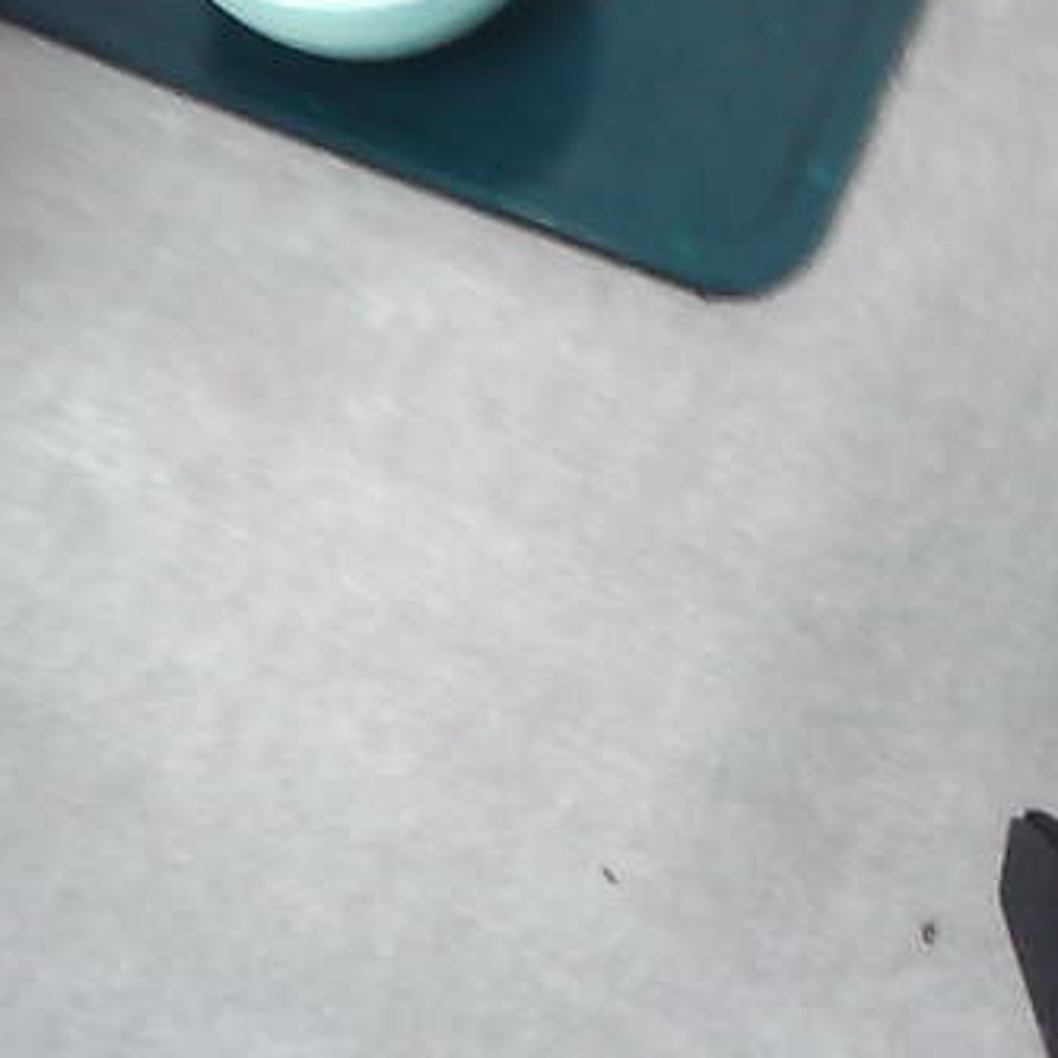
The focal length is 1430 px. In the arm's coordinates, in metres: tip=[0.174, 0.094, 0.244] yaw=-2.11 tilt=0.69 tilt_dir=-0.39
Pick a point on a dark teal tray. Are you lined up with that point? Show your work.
Dark teal tray: pixel (665, 109)
Where the gripper would land if lowered straight down: (582, 940)
Offset right in the image ≈ 0.024 m
Offset up in the image ≈ 0.216 m
Image right, in the arm's axes = (cos(yaw), sin(yaw)) = (cos(-2.11), sin(-2.11)) = (-0.513, -0.858)
Image up, in the arm's axes = (-sin(yaw), cos(yaw)) = (0.858, -0.513)
Move = offset right · image right + offset up · image up = 0.024 · (-0.513, -0.858) + 0.216 · (0.858, -0.513) = (0.173, -0.131) m
Target = tip + move = (0.174, 0.094) + (0.173, -0.131) = (0.347, -0.037) m
Length of the move = √(0.173² + (-0.131)²) = 0.217 m
Lined up (within 0.02 m)? 0.217 ≥ 0.02, so no
